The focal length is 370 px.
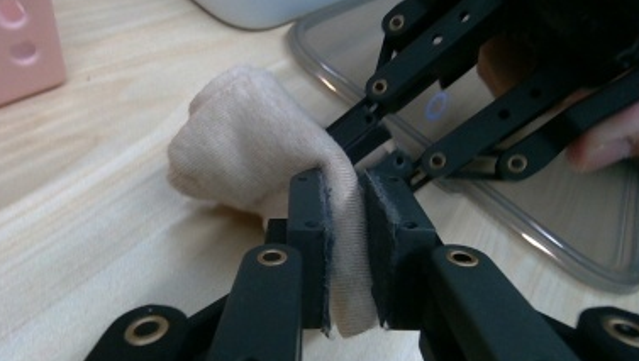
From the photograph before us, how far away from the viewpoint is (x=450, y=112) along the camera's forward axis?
0.230 meters

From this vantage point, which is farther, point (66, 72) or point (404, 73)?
point (66, 72)

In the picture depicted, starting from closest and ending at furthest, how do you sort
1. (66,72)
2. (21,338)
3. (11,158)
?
(21,338) < (11,158) < (66,72)

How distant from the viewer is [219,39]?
20.5 centimetres

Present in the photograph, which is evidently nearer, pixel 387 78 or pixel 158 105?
pixel 387 78

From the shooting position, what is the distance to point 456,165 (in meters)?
0.121

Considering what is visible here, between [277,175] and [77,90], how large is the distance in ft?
0.384

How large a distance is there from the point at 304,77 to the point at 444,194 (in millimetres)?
100

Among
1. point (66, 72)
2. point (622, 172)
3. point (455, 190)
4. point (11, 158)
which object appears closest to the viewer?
point (11, 158)

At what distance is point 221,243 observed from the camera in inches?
5.40

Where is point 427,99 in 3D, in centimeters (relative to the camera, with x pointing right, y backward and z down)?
(6.8, -23.1, -5.1)

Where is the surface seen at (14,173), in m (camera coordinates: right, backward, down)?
(-0.108, -0.127, -0.002)

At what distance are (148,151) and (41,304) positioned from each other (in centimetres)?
6.5

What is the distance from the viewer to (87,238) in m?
0.123

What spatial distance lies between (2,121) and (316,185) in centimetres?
13.3

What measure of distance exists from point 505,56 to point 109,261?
14.7 centimetres

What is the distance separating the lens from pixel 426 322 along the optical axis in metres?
0.071

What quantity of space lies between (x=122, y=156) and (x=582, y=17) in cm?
16.3

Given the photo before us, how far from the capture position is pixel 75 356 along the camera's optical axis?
0.104 m

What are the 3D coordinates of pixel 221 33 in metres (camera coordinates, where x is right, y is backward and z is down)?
(-0.057, -0.209, -0.085)

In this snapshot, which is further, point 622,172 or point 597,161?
point 622,172

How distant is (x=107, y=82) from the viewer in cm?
16.3

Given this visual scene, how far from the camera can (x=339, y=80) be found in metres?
0.211
